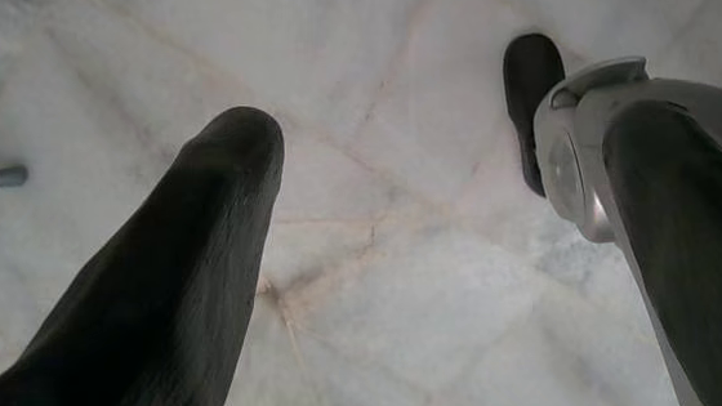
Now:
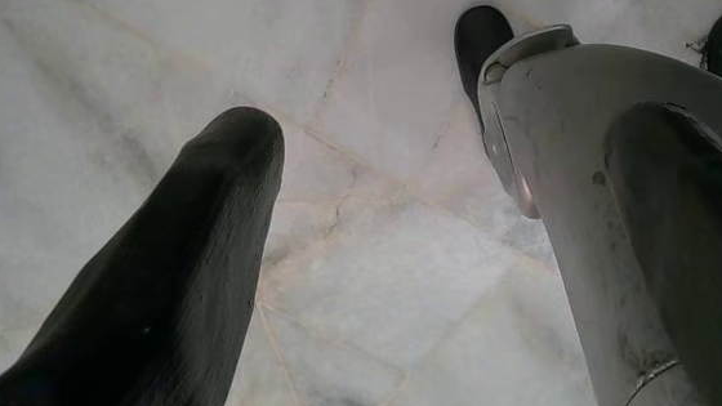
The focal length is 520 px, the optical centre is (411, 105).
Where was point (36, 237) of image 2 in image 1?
[66, 247]
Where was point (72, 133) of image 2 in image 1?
[109, 145]
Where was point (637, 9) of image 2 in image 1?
[680, 44]
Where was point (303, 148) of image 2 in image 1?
[341, 169]
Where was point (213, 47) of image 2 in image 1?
[256, 65]
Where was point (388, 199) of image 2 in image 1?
[424, 222]
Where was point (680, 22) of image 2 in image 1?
[721, 58]
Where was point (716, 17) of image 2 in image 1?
out of view
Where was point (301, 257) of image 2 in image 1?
[333, 276]
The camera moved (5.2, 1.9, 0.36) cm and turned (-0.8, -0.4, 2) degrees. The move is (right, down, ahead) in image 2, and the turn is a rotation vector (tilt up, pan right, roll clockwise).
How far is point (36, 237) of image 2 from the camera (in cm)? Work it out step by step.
Same point in image 1: (66, 247)
Lens distortion: small
Without the rotation = (66, 247) rotated by (0.8, 0.4, -2) degrees = (78, 250)
Disparity in x = 78 - 36 = 42 px
Pixels from centre = 78 - 411 = -333 px
Depth = (focal length * move right - pixels from centre * move ahead) / disparity = (520 * 5.2 - (-333) * 0.36) / 42 = (2704 - (-119.88)) / 42 = 2823.88 / 42 = 67.2 cm
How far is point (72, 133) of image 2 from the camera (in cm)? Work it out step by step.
Same point in image 1: (109, 145)
Lens distortion: small
Without the rotation = (109, 145) rotated by (0.8, 0.4, -2) degrees = (116, 148)
Disparity in x = 116 - 72 = 44 px
Pixels from centre = 116 - 411 = -295 px
Depth = (focal length * move right - pixels from centre * move ahead) / disparity = (520 * 5.2 - (-295) * 0.36) / 44 = (2704 - (-106.2)) / 44 = 2810.2 / 44 = 63.9 cm
